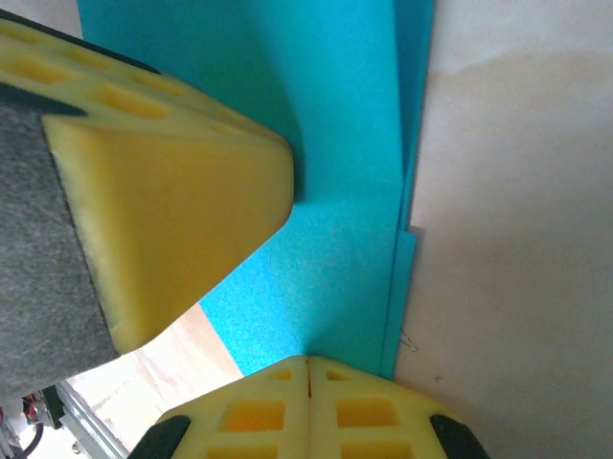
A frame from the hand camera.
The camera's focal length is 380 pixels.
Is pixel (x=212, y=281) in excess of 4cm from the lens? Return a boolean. true
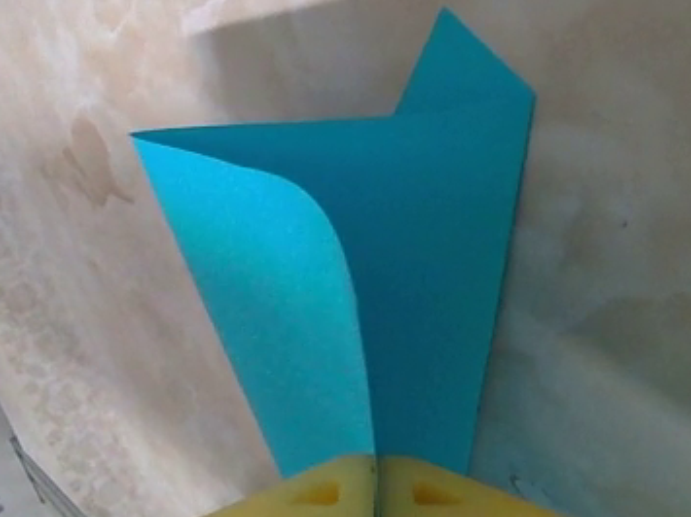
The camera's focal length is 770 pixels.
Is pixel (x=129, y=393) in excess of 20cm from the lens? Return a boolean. true
